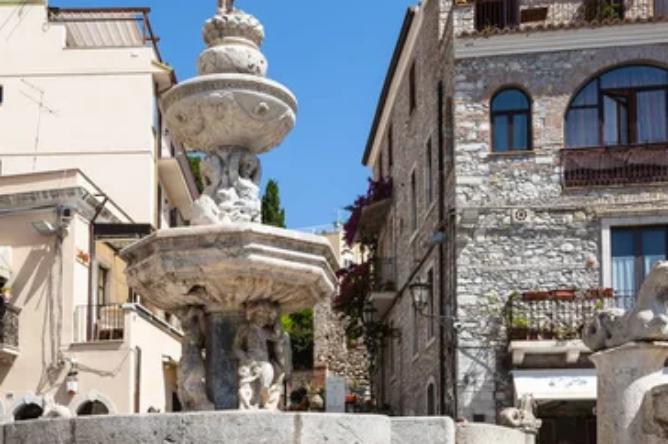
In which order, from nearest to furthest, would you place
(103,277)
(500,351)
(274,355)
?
(274,355) < (500,351) < (103,277)

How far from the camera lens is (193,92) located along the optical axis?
1163 cm

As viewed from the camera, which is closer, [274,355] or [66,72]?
[274,355]

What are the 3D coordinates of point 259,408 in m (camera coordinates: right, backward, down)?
(-0.64, -11.12, 1.61)

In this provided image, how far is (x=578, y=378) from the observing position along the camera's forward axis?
83.4 ft

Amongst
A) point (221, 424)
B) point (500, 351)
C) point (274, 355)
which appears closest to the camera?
point (221, 424)

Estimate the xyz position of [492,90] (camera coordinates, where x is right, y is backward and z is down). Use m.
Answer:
(3.33, -27.39, -2.76)

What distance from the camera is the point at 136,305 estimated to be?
1197 inches

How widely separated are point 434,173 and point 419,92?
11.6ft

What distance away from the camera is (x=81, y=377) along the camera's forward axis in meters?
29.2

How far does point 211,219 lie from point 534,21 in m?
18.6

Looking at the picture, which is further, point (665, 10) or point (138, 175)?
point (138, 175)

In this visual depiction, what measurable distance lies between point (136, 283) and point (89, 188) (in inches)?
770

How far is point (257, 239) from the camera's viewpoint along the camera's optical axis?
10770 millimetres

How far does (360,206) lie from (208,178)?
2723 cm

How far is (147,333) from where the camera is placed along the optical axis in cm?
3135

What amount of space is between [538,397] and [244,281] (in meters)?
15.3

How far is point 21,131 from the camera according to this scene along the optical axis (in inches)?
1389

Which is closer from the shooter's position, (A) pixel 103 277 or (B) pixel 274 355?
(B) pixel 274 355

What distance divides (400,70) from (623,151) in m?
10.8

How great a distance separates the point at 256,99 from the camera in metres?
11.6

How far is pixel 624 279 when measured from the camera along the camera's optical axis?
26.3 meters

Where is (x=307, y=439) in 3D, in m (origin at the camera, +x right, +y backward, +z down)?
(-0.20, -9.61, 1.62)
